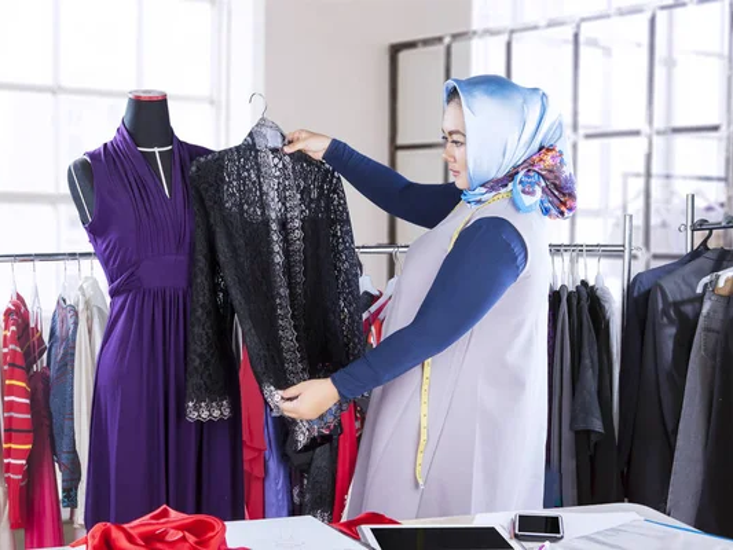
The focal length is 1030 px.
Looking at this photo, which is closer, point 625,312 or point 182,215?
point 182,215

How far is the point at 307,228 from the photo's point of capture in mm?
2279

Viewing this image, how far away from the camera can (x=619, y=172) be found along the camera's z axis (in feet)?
14.1

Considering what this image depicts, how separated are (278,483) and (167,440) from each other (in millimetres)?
488

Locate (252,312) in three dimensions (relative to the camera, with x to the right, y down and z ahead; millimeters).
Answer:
(-240, 79, 2157)

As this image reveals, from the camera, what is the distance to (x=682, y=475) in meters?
2.79

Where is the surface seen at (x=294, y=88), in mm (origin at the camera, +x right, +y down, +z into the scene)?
(-334, -870, 4789)

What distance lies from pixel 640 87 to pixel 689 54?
265 millimetres

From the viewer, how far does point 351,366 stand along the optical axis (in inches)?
79.3

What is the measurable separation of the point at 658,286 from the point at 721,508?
62 cm

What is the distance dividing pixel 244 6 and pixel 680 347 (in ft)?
8.87

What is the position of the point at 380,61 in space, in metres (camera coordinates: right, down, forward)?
(0.07, -1.07, 5.15)

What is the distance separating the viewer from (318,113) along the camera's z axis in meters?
4.90

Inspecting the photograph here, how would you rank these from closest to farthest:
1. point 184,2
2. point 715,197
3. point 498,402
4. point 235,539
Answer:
1. point 235,539
2. point 498,402
3. point 715,197
4. point 184,2

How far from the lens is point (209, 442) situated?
2220mm

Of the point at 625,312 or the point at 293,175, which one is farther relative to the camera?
the point at 625,312

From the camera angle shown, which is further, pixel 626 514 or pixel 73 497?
pixel 73 497

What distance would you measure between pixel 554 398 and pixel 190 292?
1.30 m

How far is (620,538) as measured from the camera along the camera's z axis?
4.71 feet

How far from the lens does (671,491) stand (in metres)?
2.81

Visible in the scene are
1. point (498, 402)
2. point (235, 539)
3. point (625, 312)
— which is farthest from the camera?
point (625, 312)

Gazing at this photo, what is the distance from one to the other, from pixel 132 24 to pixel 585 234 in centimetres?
221

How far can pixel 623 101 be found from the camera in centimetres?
428
